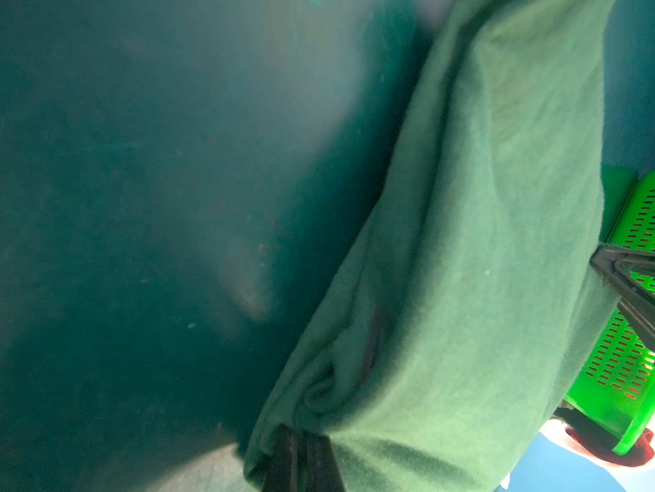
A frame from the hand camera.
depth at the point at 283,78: 7 cm
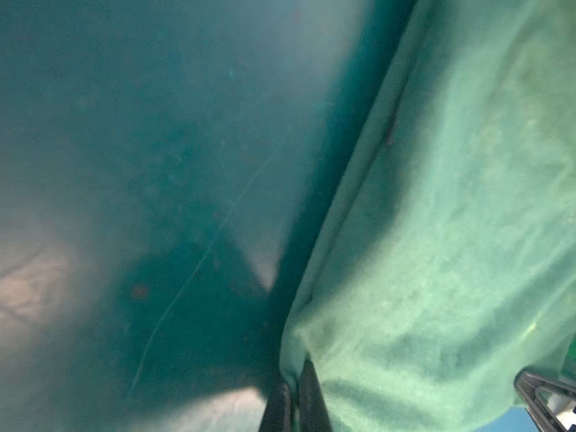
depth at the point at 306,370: 8 cm
